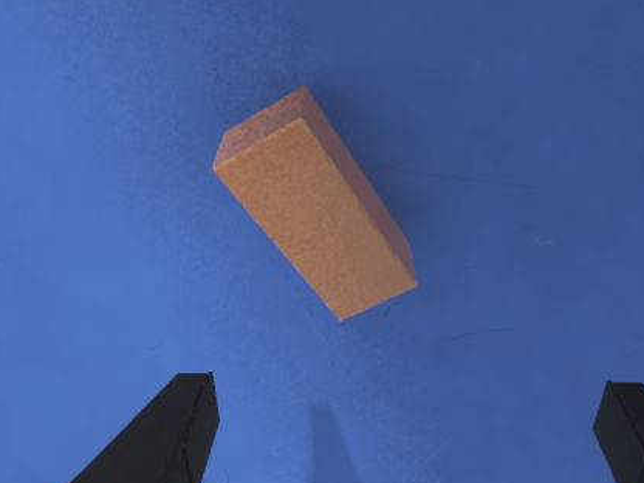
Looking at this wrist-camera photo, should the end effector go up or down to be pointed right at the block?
Up.
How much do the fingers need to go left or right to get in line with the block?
2.1 centimetres to the left.
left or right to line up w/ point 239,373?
Left.
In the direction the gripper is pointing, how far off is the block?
3.3 centimetres.
